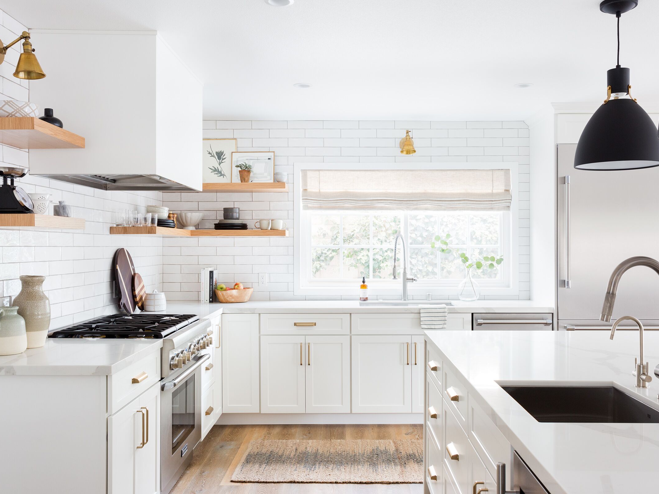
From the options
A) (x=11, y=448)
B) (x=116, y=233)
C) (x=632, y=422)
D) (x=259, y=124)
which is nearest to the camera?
(x=632, y=422)

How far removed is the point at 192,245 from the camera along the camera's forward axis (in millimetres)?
4437

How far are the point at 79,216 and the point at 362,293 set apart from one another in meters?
2.33

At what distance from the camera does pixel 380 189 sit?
4.47 m

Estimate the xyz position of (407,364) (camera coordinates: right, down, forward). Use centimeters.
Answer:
(61, 93, 382)

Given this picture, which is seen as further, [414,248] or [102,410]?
[414,248]

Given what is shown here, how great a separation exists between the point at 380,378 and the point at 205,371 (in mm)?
1338

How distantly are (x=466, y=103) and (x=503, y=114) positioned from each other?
52cm

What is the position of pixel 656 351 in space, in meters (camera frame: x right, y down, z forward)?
(1.41, 0.45, 2.06)

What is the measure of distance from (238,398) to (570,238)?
290 centimetres

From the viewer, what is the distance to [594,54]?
2.87 m

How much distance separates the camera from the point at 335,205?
176 inches

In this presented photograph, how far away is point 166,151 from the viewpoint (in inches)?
111

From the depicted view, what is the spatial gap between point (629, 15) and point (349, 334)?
2690 millimetres

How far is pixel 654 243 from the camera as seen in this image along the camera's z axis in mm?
3733

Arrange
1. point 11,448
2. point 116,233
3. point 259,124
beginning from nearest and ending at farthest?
1. point 11,448
2. point 116,233
3. point 259,124

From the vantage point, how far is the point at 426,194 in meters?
4.46

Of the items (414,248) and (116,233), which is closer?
(116,233)

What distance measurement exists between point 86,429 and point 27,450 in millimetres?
253

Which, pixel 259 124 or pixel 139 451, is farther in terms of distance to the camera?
pixel 259 124

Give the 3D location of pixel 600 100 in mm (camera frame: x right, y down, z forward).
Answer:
(2117, -1143, 3754)

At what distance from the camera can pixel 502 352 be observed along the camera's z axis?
211 centimetres

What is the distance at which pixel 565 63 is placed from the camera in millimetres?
3002
